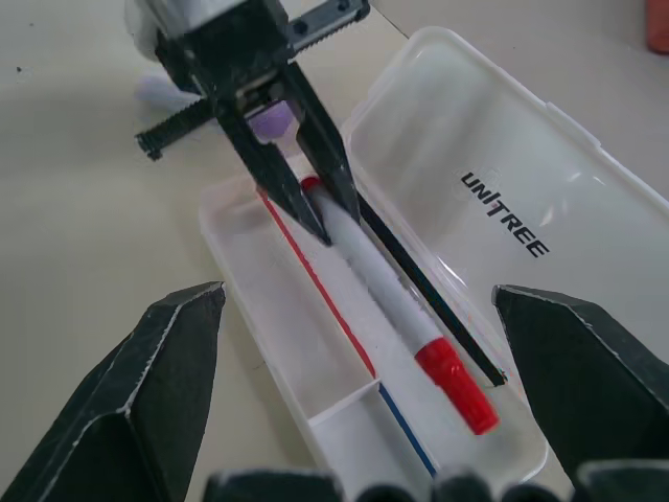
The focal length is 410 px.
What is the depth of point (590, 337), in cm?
6.8
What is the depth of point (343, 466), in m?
0.173
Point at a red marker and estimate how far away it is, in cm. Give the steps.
Position in the image: (390, 293)
Endpoints: (313, 187), (490, 430)
Apparent span = sqrt((490 - 313)^2 + (430 - 187)^2) = 301 px
Real span: about 11.9 cm
Depth = focal length * real span / apparent span = 410 * 11.9 / 301 = 16.2 cm
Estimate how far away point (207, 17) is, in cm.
13.5
